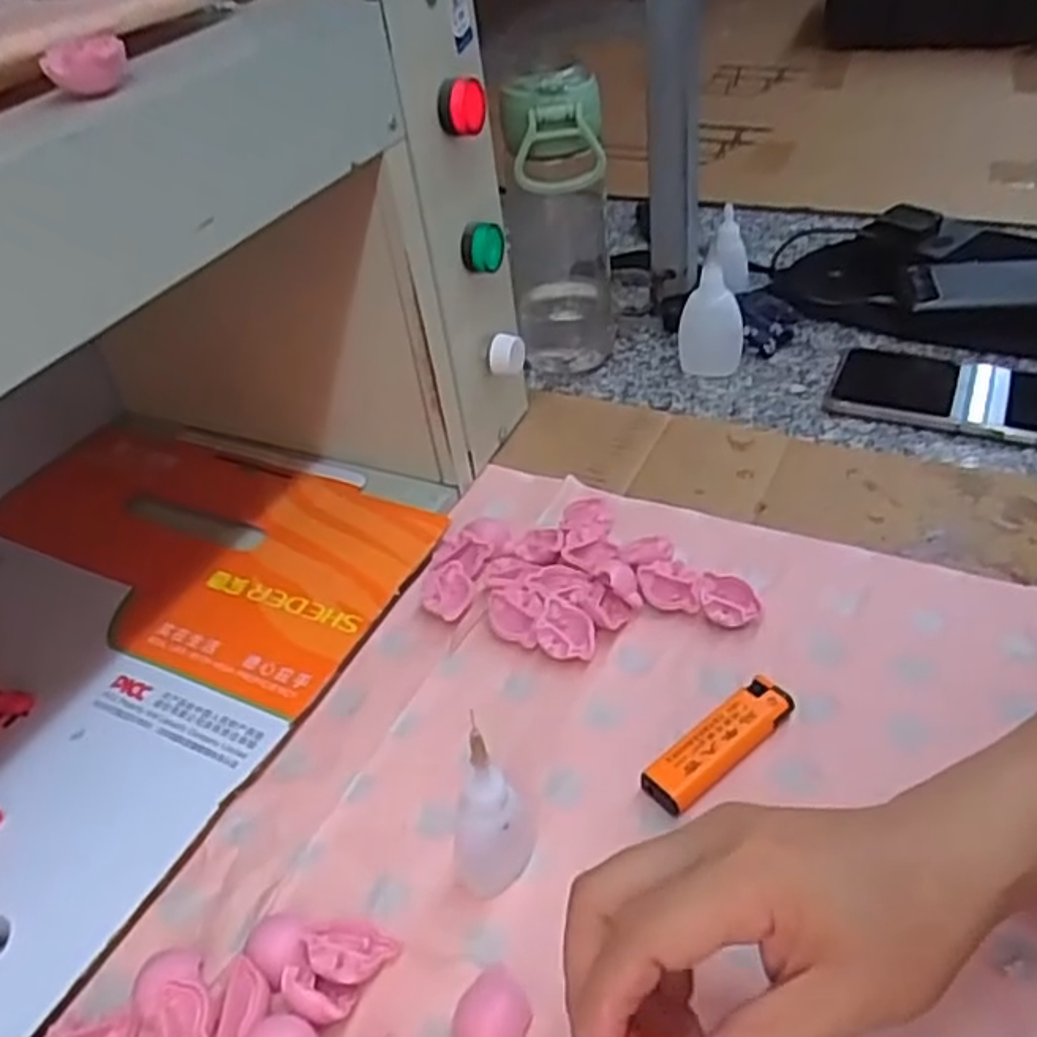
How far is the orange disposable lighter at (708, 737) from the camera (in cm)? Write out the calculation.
Edges: (653, 800), (780, 687)
Physical size ≈ 7.7 cm
Apparent size = √((780 - 653)² + (800 - 687)²) = 170 px
Focal length ≈ 920 px
Depth = focal length × physical size / apparent size = 920 × 7.7 / 170 = 41.7 cm
